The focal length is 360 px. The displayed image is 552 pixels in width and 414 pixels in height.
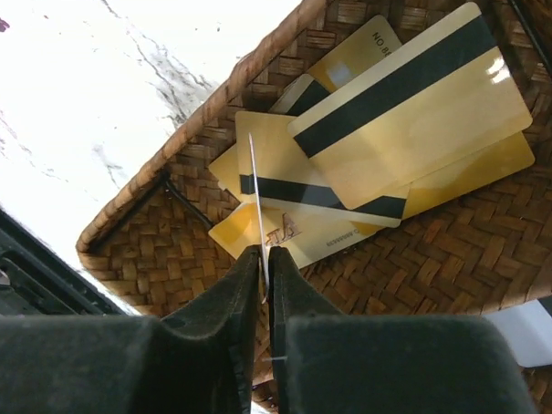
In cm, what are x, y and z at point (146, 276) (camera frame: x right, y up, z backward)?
(-6.5, -3.5, -18.1)

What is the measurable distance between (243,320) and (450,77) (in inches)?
4.85

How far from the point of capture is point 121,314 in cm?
32.8

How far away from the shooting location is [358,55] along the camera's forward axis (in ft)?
0.489

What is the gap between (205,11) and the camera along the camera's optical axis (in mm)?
160

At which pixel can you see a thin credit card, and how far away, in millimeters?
(254,182), 187 millimeters

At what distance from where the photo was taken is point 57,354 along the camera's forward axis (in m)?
0.032

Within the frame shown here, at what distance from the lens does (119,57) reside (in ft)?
0.601

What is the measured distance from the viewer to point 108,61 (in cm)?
18.6

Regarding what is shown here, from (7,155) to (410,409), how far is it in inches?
11.65

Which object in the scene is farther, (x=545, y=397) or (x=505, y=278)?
(x=545, y=397)

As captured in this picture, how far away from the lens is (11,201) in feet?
0.899

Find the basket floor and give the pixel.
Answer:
(444,260)

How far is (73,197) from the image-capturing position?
0.253 metres

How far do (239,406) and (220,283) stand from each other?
4.0 cm

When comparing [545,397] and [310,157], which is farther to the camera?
[545,397]

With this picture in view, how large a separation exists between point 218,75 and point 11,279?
0.300 metres

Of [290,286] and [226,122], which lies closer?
[290,286]

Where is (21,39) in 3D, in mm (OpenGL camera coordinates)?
(-136, 89, -191)
